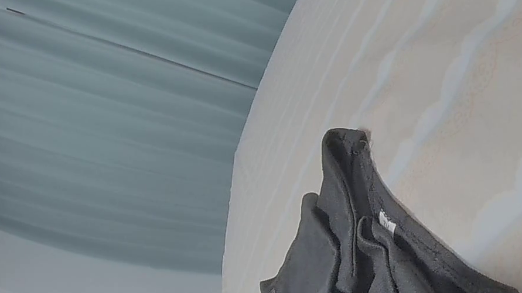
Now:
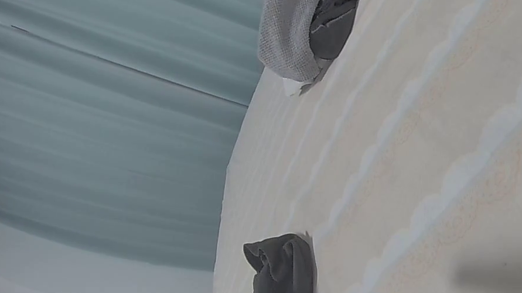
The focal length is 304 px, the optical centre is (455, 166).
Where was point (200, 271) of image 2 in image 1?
[204, 274]
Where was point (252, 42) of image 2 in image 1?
[262, 19]
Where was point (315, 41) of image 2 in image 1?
out of view
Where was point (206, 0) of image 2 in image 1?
out of view
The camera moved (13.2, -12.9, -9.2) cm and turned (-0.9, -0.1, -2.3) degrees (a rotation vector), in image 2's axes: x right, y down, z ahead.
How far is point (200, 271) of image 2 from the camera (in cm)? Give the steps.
Same point in image 1: (204, 274)
Lens distortion: too large to triangulate
Estimated depth ≈ 199.0 cm
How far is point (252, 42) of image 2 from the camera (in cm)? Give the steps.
Same point in image 1: (262, 19)
Lens distortion: too large to triangulate
Estimated depth ≈ 126.7 cm
